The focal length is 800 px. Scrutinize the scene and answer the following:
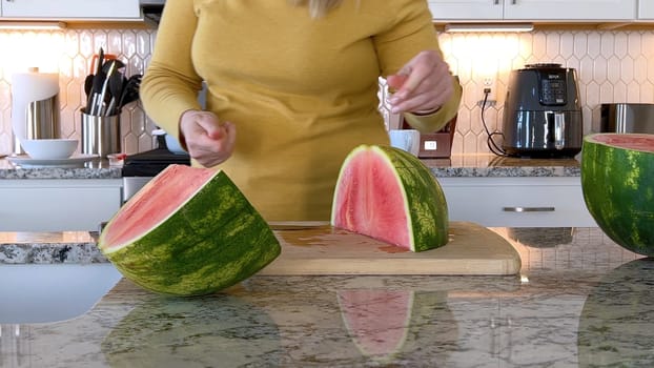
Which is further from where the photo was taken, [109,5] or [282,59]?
[109,5]

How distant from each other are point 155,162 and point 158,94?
1105mm

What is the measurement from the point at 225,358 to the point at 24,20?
261 centimetres

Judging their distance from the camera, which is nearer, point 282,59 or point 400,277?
point 400,277

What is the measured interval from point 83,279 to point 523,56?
2.43 metres

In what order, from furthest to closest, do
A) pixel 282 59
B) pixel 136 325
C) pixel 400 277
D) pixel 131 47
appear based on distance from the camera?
pixel 131 47, pixel 282 59, pixel 400 277, pixel 136 325

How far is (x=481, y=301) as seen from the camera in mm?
755

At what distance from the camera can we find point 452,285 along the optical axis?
829 mm

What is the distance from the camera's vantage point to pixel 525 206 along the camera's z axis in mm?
2574

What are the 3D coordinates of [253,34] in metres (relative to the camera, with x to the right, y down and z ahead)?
(-0.13, -0.26, 1.37)

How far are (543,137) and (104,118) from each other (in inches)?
62.4

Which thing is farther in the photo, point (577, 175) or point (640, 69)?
point (640, 69)

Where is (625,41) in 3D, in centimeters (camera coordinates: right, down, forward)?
(118, -57, 317)

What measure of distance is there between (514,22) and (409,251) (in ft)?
7.11

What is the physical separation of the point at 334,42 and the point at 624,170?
0.61 m

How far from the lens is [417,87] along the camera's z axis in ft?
3.42

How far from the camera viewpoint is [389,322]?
0.66m

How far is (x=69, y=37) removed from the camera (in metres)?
3.08

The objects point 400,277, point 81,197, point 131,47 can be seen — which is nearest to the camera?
point 400,277

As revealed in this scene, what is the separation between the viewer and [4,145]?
3094mm

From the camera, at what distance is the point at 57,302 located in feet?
3.65

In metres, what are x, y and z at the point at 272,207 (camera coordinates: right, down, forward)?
(-0.10, 0.04, 1.41)

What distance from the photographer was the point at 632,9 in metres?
2.83
